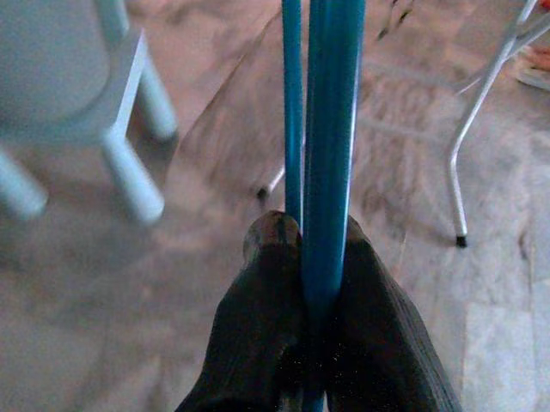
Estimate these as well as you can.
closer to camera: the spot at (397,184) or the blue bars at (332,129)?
the blue bars at (332,129)

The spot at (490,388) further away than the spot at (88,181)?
no

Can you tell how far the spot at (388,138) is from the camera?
~96.6 cm

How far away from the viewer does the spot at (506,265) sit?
~82.7 cm

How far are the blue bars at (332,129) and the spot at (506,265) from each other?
~95.8 cm

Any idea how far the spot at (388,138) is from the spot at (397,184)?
~14.8 cm

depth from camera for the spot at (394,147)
~95.4 cm

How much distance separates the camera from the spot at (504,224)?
~88.1 cm

